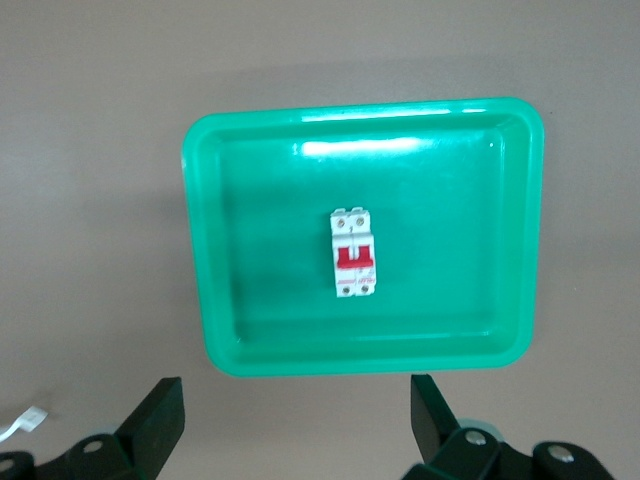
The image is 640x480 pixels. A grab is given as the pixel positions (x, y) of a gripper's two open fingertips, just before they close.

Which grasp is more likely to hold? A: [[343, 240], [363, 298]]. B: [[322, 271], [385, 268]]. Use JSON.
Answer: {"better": "B", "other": "finger_hits_object"}

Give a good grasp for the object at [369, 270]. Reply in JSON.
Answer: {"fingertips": [[322, 254], [383, 250]]}

